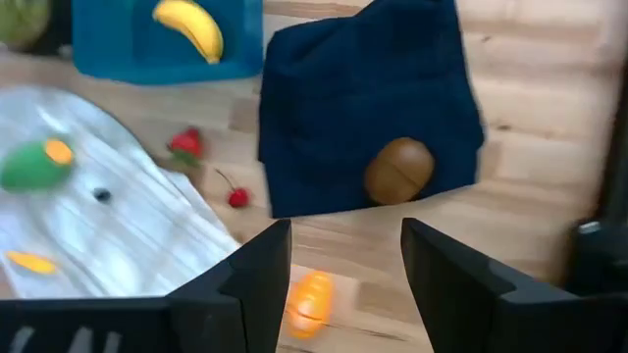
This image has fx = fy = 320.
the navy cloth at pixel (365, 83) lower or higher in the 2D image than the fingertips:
higher
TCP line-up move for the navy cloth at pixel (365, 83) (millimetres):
right 35; up 30
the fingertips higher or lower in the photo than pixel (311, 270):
higher
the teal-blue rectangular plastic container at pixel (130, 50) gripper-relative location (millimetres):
left 240; up 64; forward 312
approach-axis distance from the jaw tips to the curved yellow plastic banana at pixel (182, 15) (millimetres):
278
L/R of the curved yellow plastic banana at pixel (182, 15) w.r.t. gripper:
left
